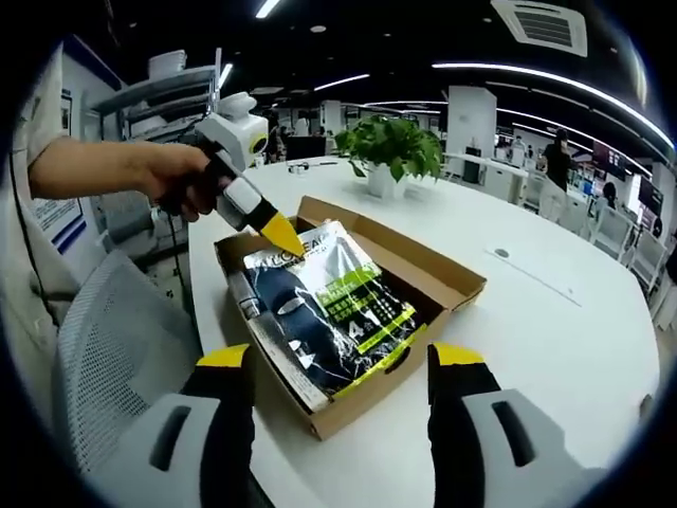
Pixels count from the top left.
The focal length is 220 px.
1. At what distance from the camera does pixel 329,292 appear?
about 8.1 in
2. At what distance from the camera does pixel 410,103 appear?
about 201.2 in
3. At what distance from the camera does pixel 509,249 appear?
about 17.6 in
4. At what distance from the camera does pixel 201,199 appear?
about 7.6 in
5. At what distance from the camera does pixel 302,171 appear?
about 45.8 in
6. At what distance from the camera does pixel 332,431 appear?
about 5.8 in
